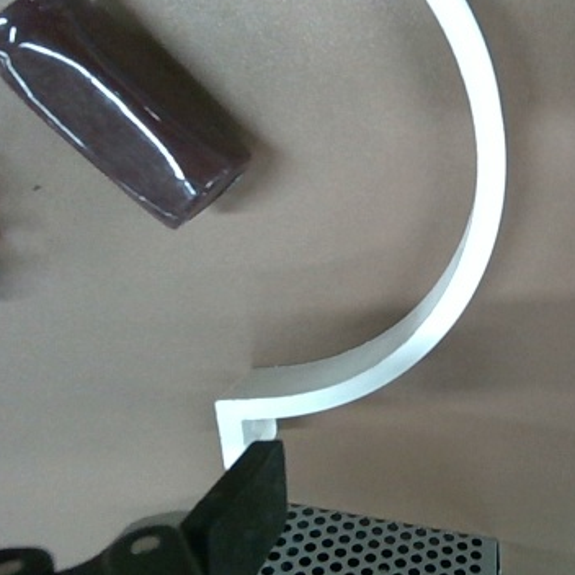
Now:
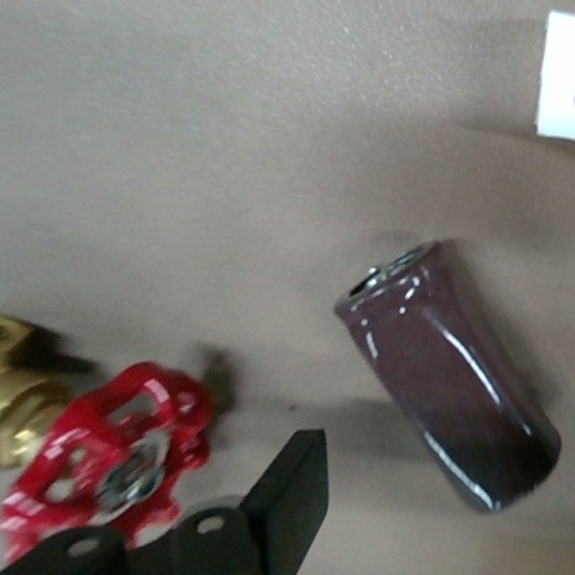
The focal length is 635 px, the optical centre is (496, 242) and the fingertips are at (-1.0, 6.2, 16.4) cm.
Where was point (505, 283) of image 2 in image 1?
[175, 21]
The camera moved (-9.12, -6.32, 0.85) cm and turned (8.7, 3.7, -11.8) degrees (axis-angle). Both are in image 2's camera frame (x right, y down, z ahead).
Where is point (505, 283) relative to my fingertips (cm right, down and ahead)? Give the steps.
Match in image 1: (175, 21)
Lens distortion: small
Corrected for the turn = (175, 21) rotated by (-8.7, -3.7, 11.8) degrees = (181, 55)
Parallax in x = 181 − 505 = -324 px
Pixels from centre = 181 − 496 = -315 px
Depth = (focal length × move right − pixels from centre × move ahead) ÷ parallax = (635 × (-9.12) − (-315) × 0.85) ÷ (-324) = (-5791.2 − (-267.75)) ÷ (-324) = -5523.45 ÷ (-324) = 17.0 cm
Right of the camera = (x − centre x) × depth ÷ focal length = (505 − 496) × 17.0 ÷ 635 = 0.2 cm
Down from the camera = (y − centre y) × depth ÷ focal length = (283 − 242) × 17.0 ÷ 635 = 1.1 cm
From the fingertips = (right, down, depth) − fingertips = (0.2, 1.1, 17.0) − (-1.0, 6.2, 16.4) = (1.2, -5.1, 0.6) cm
Is that point where the fingertips would close? no
